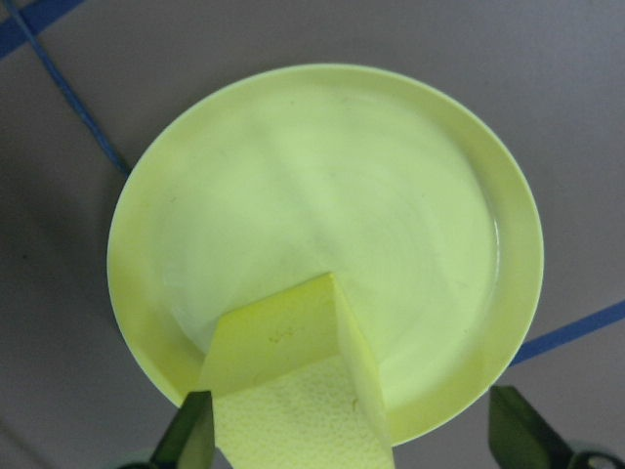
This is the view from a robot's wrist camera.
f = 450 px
<question>please estimate depth for the yellow block near <293, 391>
I need it in inches. Just the number.</question>
<answer>6.7</answer>
<question>Please report the distance between the lens and the yellow plate near <391, 195>. I need it in inches. Just the number.</question>
<answer>8.4</answer>
<question>How far is the spot at <457, 177> from me, looking through this camera? I need it in inches. Just the number.</question>
<answer>8.2</answer>
<question>distance from the yellow block near <293, 391> to the yellow plate near <391, 195>? I need it in inches. Just the number.</question>
<answer>3.9</answer>
<question>From where this photo was taken, how far away is the spot at <26, 65>? I need it in inches. Just the number.</question>
<answer>7.6</answer>
<question>I'm wondering how far the spot at <311, 51> is from the spot at <431, 159>. I need it in inches. Just the number.</question>
<answer>2.8</answer>
